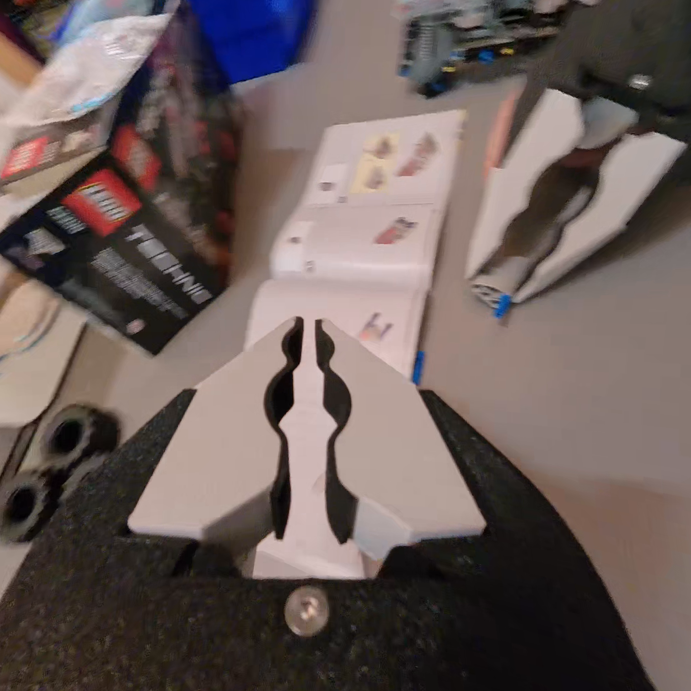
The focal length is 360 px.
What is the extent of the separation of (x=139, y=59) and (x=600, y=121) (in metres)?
0.281

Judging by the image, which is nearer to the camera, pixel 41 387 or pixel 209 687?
pixel 209 687

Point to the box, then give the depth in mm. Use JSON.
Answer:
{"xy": [139, 227], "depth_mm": 236}

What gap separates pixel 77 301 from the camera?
0.770 ft

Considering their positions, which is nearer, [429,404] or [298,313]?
[429,404]

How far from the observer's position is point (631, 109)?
0.212 m

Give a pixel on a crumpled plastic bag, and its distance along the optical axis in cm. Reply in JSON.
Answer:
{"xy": [97, 67], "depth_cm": 24.5}

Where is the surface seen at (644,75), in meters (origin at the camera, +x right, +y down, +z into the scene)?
(0.138, -0.125, 0.193)

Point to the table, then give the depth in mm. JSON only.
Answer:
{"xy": [581, 396], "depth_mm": 220}

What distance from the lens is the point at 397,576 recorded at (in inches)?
2.23

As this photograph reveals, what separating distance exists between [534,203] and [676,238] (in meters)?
0.084

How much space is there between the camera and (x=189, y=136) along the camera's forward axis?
11.52 inches

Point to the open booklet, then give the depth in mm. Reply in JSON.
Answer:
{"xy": [360, 227], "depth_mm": 296}

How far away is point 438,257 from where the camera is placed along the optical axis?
11.16 inches

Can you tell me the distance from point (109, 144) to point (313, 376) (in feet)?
0.610

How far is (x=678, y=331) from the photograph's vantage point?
0.225m

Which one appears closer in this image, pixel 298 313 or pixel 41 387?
pixel 298 313

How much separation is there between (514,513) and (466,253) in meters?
0.238

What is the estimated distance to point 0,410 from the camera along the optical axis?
1.025 feet

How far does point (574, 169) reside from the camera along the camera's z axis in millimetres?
292

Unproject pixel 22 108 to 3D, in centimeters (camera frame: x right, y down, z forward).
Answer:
(-23.5, -17.0, 24.9)
